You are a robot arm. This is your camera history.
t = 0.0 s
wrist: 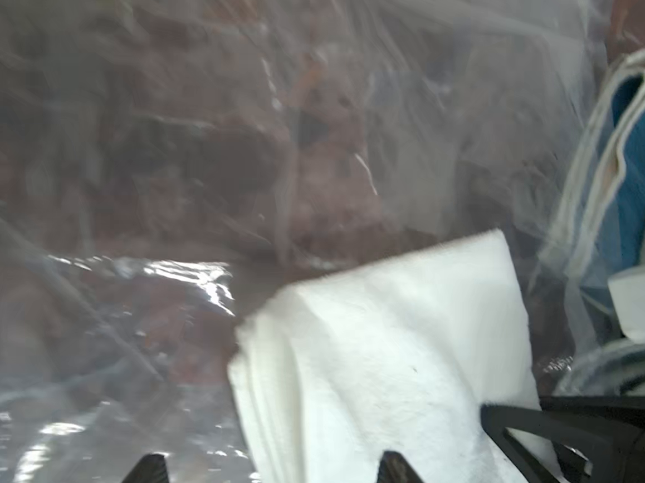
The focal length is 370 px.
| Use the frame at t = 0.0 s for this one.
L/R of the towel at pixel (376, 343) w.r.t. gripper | right |
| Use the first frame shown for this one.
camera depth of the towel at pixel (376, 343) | 206 millimeters |
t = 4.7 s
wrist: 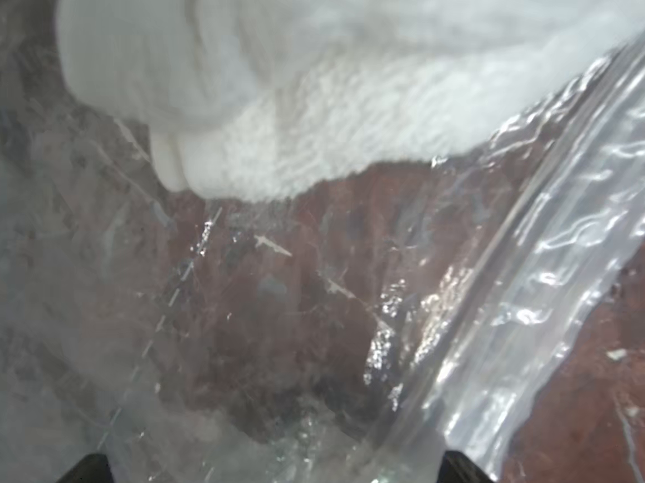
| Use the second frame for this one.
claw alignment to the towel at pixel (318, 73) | right: 6 millimeters, then up: 86 millimeters |
